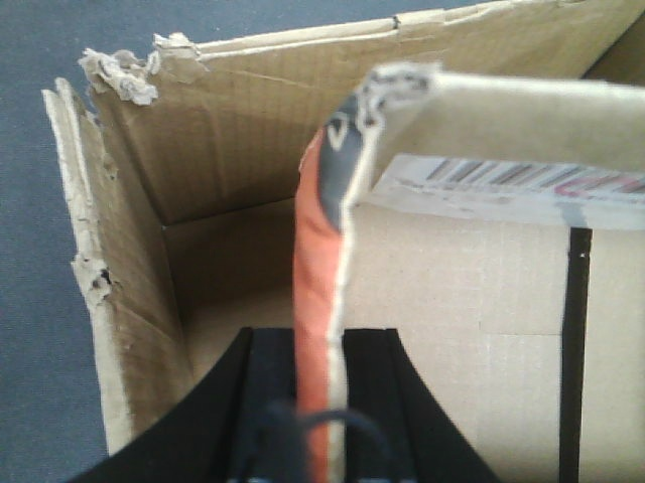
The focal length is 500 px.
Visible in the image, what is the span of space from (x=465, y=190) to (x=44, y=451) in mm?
323

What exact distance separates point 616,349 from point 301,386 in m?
0.268

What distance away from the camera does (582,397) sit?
11.06 inches

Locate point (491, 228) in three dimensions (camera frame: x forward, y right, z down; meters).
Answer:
(0.271, 0.098, 0.005)

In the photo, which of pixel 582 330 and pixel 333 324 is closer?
pixel 333 324

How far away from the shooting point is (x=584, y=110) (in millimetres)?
87

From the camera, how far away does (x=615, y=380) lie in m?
0.282

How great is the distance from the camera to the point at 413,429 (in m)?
0.073

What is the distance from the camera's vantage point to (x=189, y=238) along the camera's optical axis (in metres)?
0.350

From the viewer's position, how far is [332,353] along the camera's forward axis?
3.09 inches

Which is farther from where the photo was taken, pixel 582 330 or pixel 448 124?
pixel 582 330

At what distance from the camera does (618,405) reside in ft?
0.922

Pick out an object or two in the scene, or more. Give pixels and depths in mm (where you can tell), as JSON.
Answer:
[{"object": "barcode label", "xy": [504, 180], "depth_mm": 126}, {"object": "torn-rimmed open carton", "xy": [202, 150]}, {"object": "orange-faced box", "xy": [313, 272], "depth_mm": 88}]

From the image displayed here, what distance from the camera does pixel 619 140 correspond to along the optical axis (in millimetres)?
96

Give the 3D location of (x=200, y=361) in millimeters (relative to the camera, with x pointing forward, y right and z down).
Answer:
(331, -73, 95)

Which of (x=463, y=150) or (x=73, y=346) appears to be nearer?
(x=463, y=150)

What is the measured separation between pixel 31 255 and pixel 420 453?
361mm

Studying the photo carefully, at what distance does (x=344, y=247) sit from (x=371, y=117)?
2.1cm
